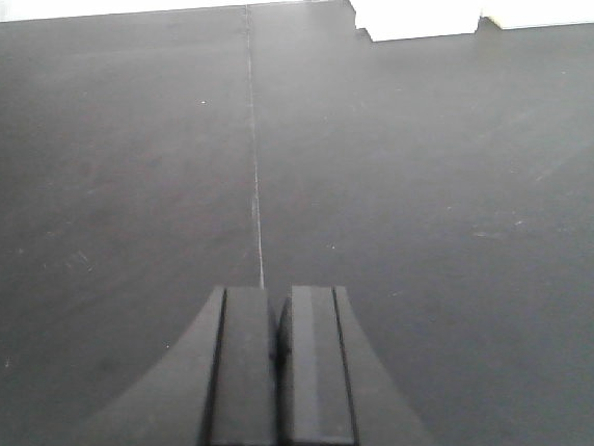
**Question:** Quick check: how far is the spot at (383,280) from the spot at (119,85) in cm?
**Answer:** 39.0

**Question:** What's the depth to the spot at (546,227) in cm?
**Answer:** 33.7

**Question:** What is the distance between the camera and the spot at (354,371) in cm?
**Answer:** 8.6

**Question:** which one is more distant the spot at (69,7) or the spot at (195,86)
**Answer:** spot at (69,7)

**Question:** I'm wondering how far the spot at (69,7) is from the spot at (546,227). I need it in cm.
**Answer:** 69.9

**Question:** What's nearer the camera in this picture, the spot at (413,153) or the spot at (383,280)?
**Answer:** spot at (383,280)

